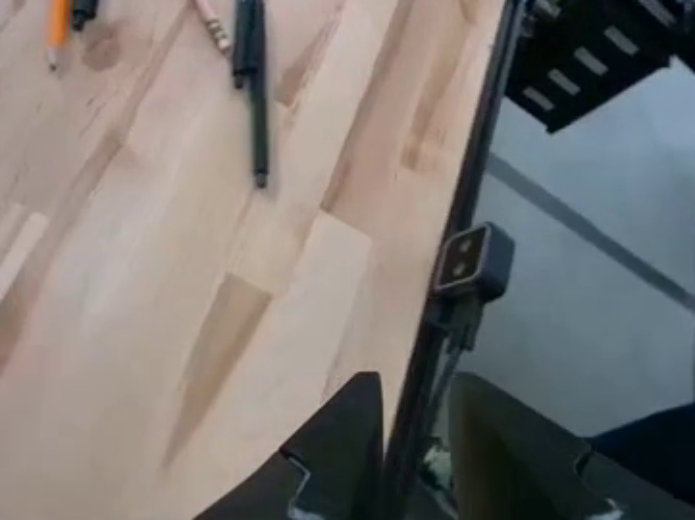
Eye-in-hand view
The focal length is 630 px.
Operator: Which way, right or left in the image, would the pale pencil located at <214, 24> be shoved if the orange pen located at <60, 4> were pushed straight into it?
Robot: right
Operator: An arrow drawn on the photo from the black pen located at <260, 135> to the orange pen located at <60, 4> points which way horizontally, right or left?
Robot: left
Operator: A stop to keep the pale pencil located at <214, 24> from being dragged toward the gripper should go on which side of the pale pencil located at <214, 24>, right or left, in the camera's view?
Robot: right
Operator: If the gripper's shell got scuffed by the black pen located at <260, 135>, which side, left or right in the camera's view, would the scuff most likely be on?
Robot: left
